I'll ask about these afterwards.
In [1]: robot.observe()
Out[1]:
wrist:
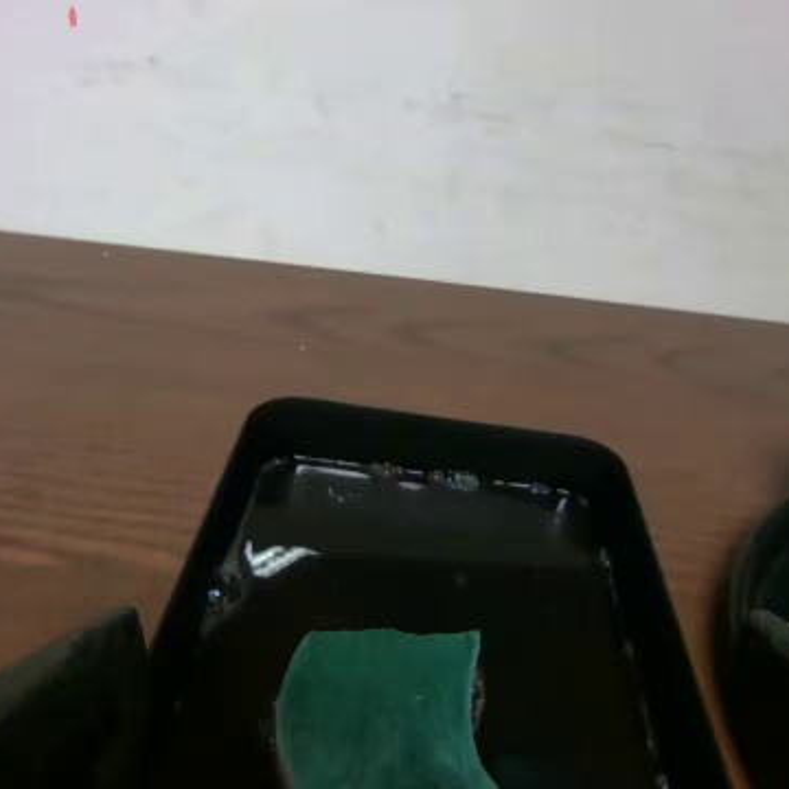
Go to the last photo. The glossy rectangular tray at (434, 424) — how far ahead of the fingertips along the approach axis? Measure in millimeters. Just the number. 233
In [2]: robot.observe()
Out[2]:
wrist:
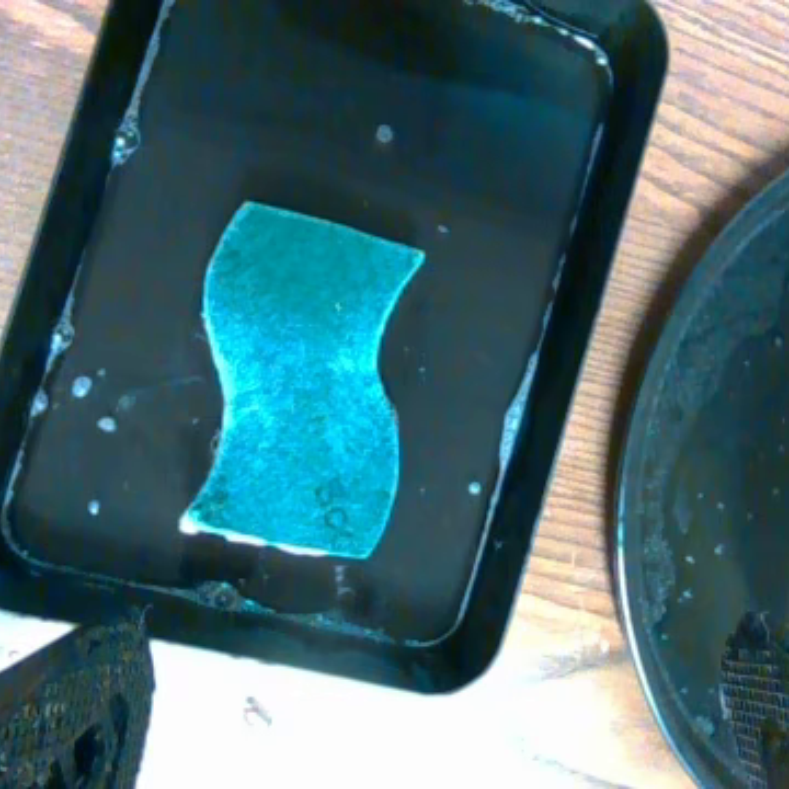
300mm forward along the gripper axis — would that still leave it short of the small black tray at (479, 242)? nope
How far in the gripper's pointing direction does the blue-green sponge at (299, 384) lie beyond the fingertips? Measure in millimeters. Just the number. 172
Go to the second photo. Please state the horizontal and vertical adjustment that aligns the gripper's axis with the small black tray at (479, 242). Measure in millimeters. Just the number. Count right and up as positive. +16, +2
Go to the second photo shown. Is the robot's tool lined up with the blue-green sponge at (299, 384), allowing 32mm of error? nope
